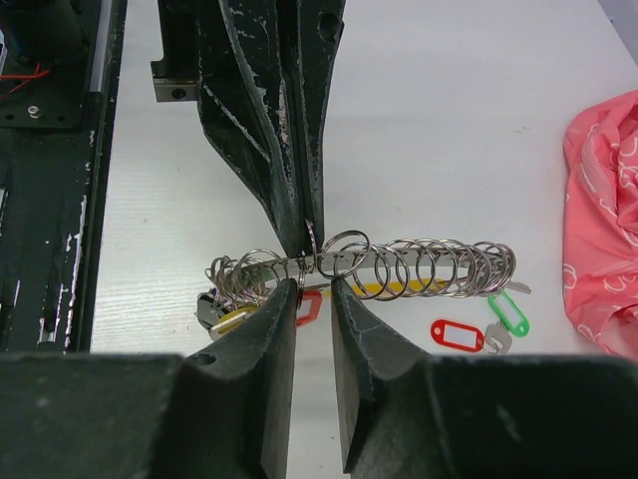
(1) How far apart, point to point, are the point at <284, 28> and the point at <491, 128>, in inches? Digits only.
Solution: 15.4
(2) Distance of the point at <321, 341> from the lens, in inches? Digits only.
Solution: 12.3
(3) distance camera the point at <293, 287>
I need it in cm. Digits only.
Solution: 13.2
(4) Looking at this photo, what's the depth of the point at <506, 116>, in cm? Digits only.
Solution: 46.6
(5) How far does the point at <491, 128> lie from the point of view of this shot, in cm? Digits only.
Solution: 45.3
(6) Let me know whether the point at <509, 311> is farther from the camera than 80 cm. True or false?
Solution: false
